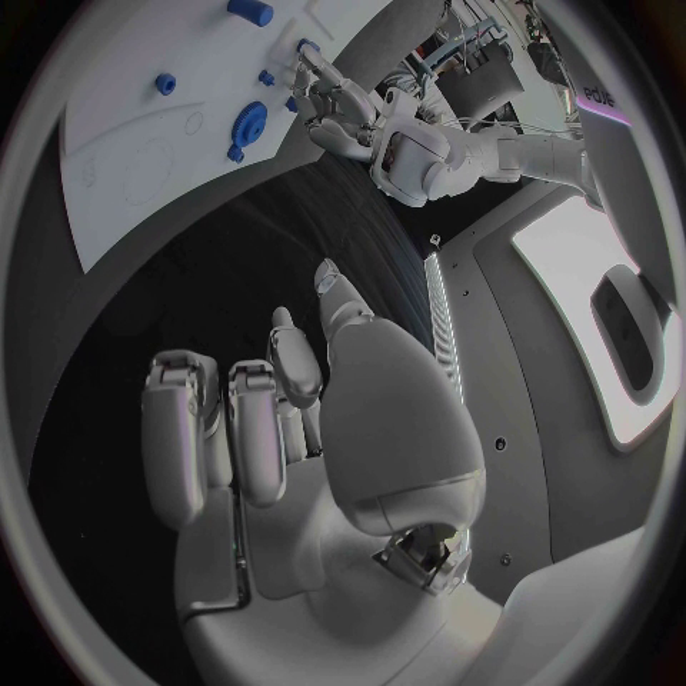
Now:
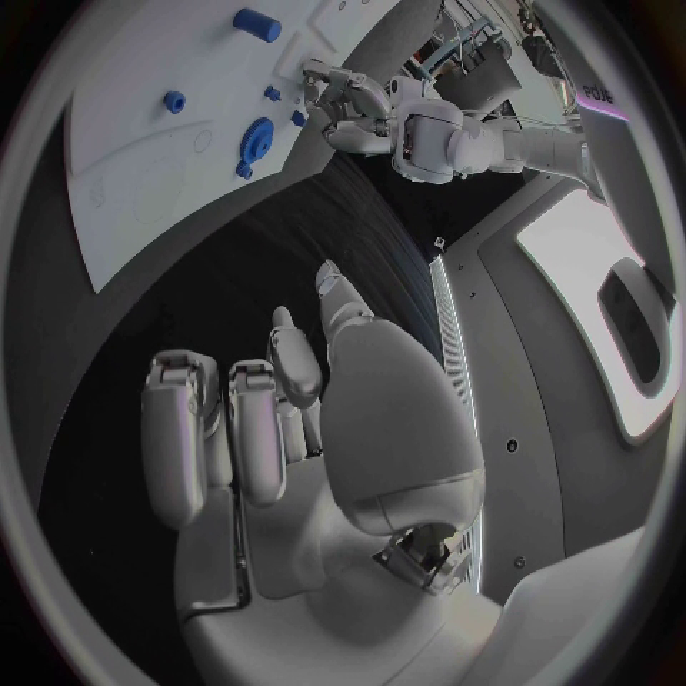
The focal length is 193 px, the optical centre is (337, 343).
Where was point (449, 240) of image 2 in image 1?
[445, 238]
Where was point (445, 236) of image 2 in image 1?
[440, 233]
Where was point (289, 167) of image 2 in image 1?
[283, 154]
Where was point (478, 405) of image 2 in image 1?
[467, 403]
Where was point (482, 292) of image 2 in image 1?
[475, 291]
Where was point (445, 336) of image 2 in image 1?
[437, 334]
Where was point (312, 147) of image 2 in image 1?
[308, 135]
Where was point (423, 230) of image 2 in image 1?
[419, 226]
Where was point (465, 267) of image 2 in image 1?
[459, 266]
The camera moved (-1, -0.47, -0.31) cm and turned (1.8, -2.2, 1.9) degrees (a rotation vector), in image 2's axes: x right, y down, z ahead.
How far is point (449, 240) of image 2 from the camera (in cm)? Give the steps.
In image 1: (445, 238)
Lens distortion: too large to triangulate
Estimated depth ≈ 254.1 cm
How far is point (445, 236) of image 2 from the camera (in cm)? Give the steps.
In image 1: (440, 233)
Lens distortion: too large to triangulate
Estimated depth ≈ 251.6 cm
